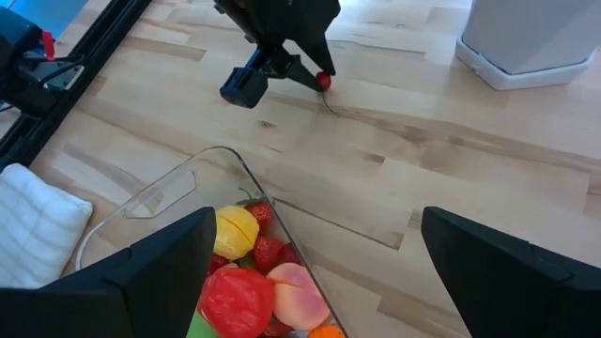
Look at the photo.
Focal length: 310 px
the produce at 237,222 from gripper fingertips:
19 centimetres
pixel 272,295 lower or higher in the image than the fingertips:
lower
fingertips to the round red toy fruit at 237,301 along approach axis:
9 centimetres
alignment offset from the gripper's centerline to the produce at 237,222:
7 centimetres left, 9 centimetres down
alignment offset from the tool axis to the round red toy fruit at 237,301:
6 centimetres left, 12 centimetres down
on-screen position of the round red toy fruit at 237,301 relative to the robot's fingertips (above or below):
below
